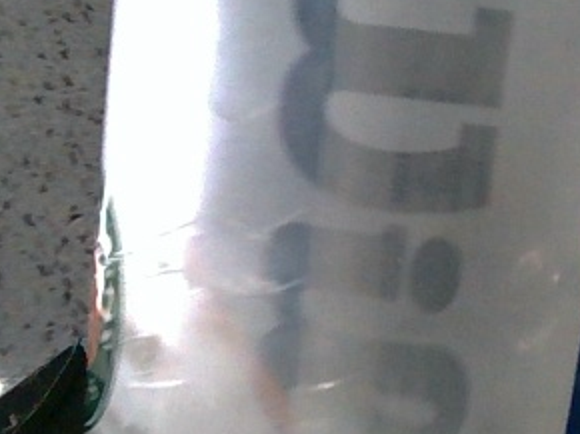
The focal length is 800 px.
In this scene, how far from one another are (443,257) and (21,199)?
0.129 meters

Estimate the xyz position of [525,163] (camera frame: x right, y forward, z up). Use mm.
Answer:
(20, 65, 5)

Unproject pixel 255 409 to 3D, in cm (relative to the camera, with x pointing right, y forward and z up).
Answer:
(-0.3, 7.2, -1.7)

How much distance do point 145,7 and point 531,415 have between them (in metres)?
0.051

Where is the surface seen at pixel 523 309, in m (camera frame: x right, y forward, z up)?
(0.020, 0.067, -0.008)

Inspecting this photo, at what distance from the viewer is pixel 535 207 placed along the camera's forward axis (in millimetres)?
66

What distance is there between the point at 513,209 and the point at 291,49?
23 mm

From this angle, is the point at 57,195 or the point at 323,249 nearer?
the point at 323,249

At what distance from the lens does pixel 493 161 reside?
65 millimetres

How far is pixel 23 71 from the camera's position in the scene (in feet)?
0.564

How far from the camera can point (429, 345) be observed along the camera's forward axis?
2.67 inches

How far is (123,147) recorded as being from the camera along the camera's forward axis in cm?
7.9

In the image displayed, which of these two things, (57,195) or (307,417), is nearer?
(307,417)

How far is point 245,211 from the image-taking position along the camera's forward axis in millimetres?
70

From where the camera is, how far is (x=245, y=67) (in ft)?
0.226

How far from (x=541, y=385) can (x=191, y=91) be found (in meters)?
0.040

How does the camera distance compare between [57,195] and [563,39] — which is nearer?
[563,39]

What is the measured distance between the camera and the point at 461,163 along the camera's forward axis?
0.214 ft

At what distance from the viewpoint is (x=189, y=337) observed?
7.4 cm

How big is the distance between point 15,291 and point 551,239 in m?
0.138
